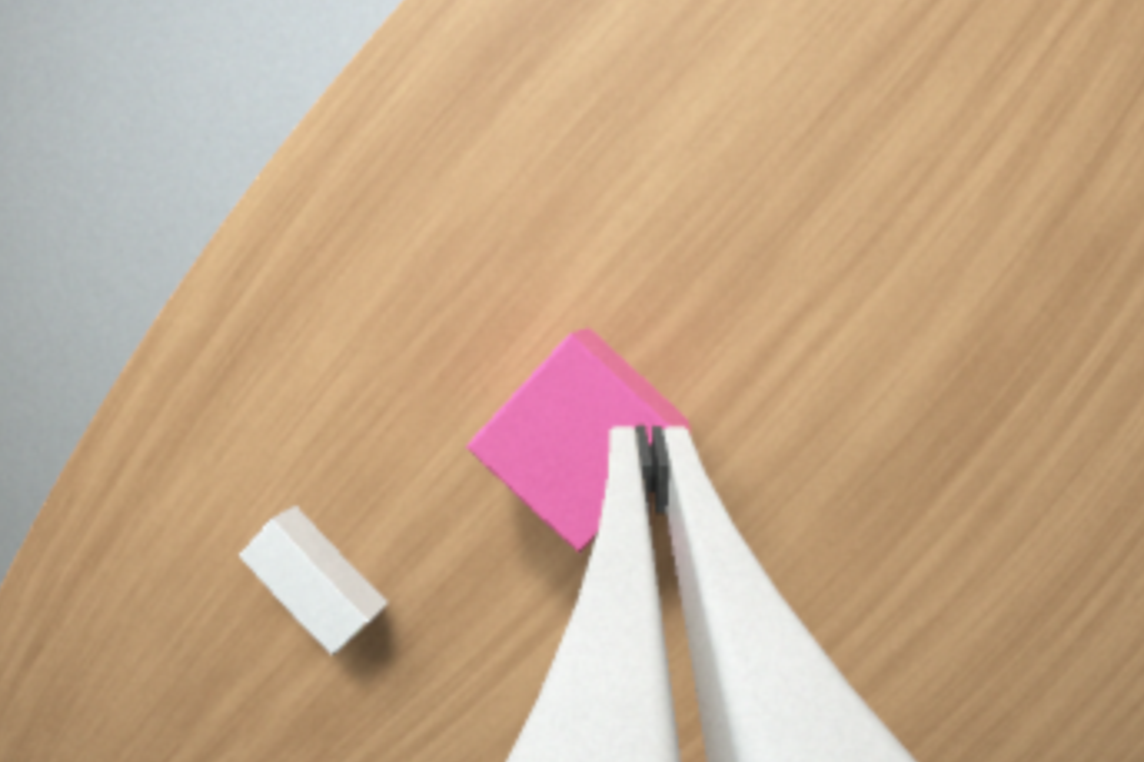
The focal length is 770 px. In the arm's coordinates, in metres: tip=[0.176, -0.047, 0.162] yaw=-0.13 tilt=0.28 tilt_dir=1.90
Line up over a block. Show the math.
Block: pixel (310, 580)
Going straight down, the gripper lands at: (667, 369)
Gap right in the image ≈ -0.127 m
Gap up in the image ≈ -0.082 m
Image right, in the arm's axes = (cos(yaw), sin(yaw)) = (cos(-0.13), sin(-0.13)) = (0.992, -0.130)
Image up, in the arm's axes = (-sin(yaw), cos(yaw)) = (0.130, 0.992)
Move = gap right × image right + gap up × image up = -0.127 × (0.992, -0.130) + (-0.082) × (0.130, 0.992) = (-0.137, -0.065) m
New position = tip + move = (0.176, -0.047) + (-0.137, -0.065) = (0.039, -0.112) m
Length of the move = √((-0.137)² + (-0.065)²) = 0.152 m
Lined up before the move (within 0.02 m)? 0.152 ≥ 0.02, so no
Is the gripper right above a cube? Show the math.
Cube: pixel (570, 434)
Going straight down, the gripper lands at: (667, 369)
Gap right in the image ≈ -0.027 m
Gap up in the image ≈ -0.016 m
Image right, in the arm's axes = (cos(yaw), sin(yaw)) = (cos(-0.13), sin(-0.13)) = (0.992, -0.130)
Image up, in the arm's axes = (-sin(yaw), cos(yaw)) = (0.130, 0.992)
Move = gap right × image right + gap up × image up = -0.027 × (0.992, -0.130) + (-0.016) × (0.130, 0.992) = (-0.029, -0.012) m
New position = tip + move = (0.176, -0.047) + (-0.029, -0.012) = (0.147, -0.059) m
Length of the move = √((-0.029)² + (-0.012)²) = 0.031 m
Lined up (within 0.02 m)? 0.031 ≥ 0.02, so no
